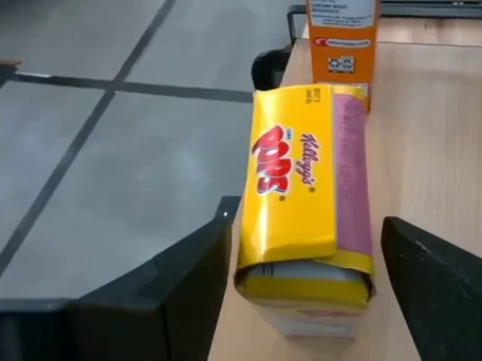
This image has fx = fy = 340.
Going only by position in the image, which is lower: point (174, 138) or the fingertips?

The fingertips.

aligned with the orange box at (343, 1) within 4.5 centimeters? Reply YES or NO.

NO.

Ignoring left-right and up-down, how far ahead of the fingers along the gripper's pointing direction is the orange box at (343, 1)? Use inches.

4.5 inches.

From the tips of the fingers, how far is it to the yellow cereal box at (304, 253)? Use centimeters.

2.3 centimeters.

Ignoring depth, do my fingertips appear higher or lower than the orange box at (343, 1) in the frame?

Lower.

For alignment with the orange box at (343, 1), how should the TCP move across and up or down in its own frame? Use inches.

Right: 1.0 inches / up: 3.2 inches.

